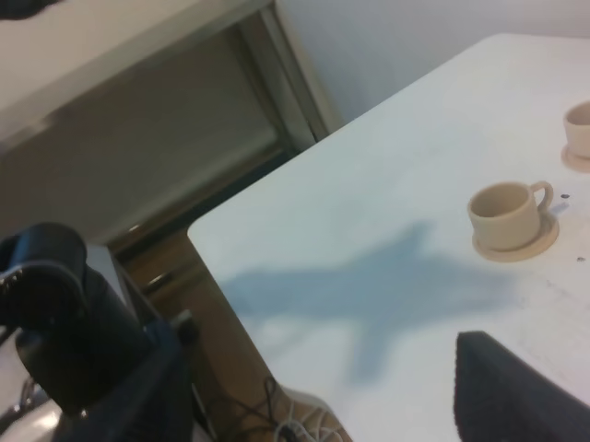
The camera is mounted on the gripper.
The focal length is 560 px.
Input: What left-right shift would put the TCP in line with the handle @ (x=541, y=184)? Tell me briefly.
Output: About 23 cm right, I think.
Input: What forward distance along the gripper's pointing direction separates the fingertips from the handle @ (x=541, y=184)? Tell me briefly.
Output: Approx. 37 cm.
